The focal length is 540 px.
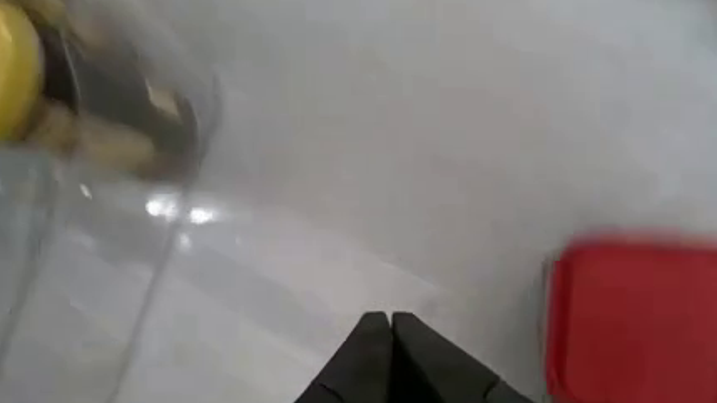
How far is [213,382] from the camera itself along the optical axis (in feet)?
0.833

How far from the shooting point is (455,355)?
0.083 m

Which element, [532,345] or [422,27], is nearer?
[532,345]

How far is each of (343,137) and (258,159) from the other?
4.4 cm

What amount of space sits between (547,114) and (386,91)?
0.229 feet

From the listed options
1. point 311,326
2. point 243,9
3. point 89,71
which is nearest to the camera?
point 89,71

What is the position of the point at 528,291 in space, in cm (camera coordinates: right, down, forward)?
(6.9, 3.7, 21.9)

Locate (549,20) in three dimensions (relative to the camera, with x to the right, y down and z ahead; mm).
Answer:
(79, -74, 232)

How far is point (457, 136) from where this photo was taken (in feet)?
0.776

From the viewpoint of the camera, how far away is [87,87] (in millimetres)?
198

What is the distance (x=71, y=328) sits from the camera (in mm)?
283

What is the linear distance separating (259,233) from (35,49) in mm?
121

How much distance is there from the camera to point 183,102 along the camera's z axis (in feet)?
0.890

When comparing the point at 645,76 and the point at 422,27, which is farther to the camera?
the point at 422,27

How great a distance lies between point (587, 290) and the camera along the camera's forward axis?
0.454 ft

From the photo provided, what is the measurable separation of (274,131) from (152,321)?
116 mm

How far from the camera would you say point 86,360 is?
27.7cm

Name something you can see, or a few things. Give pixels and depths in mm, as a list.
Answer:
- red square-topped tin (701, 338): 130 mm
